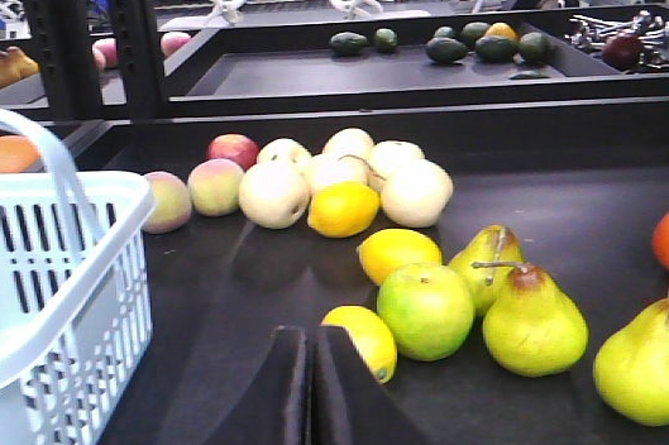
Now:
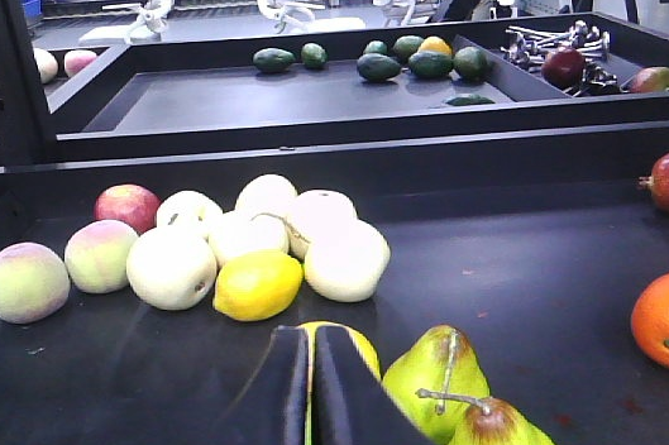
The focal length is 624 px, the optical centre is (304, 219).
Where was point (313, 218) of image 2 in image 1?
[388, 161]
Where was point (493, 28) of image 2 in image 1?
[558, 16]
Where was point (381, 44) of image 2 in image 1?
[449, 30]
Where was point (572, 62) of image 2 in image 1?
[630, 46]
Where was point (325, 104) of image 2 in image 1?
[397, 80]
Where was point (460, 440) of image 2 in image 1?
[504, 293]
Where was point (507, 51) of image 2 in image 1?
[571, 37]
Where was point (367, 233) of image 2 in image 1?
[434, 170]
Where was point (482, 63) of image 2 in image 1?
[545, 47]
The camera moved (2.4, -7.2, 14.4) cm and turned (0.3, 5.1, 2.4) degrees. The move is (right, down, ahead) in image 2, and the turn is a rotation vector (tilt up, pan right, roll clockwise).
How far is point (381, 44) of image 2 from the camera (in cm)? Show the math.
Match in image 1: (449, 30)
Lens distortion: small
With the camera's turn undone = (449, 30) rotated by (-0.3, -5.1, -2.4) degrees = (384, 32)
Parallax in y = 32 - 44 = -12 px
Pixels from centre = 32 - 219 = -187 px
Depth = (focal length * move down - pixels from centre * move ahead) / parallax = (624 * (-7.2) - (-187) * 14.4) / (-12) = (-4492.8 - (-2692.8)) / (-12) = -1800 / (-12) = 150.0 cm
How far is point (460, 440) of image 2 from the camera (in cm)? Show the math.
Match in image 1: (504, 293)
Lens distortion: small
With the camera's turn undone = (504, 293) rotated by (-0.3, -5.1, -2.4) degrees = (447, 287)
Parallax in y = 287 - 440 = -153 px
Pixels from centre = 287 - 219 = 68 px
Depth = (focal length * move down - pixels from centre * move ahead) / parallax = (624 * (-7.2) - 68 * 14.4) / (-153) = (-4492.8 - 979.2) / (-153) = -5472 / (-153) = 35.8 cm
